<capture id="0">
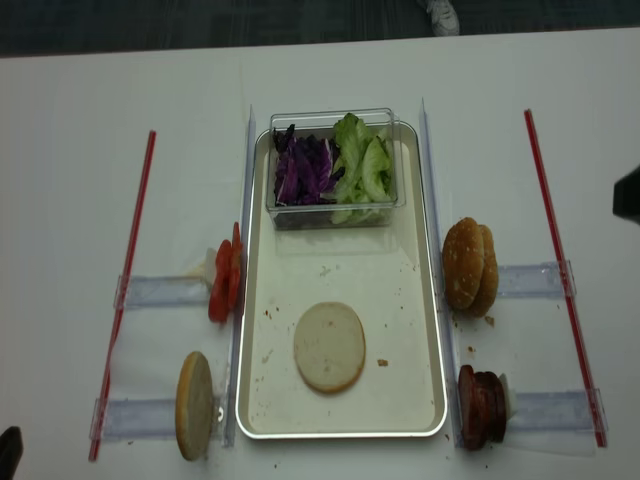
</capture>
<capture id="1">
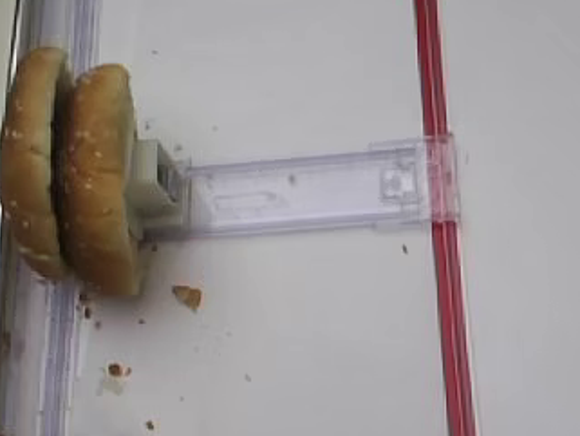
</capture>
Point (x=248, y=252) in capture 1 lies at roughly 38 cm from the camera.
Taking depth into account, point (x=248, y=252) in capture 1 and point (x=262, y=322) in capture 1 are 3 cm apart.
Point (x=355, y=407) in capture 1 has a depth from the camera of 34 cm.
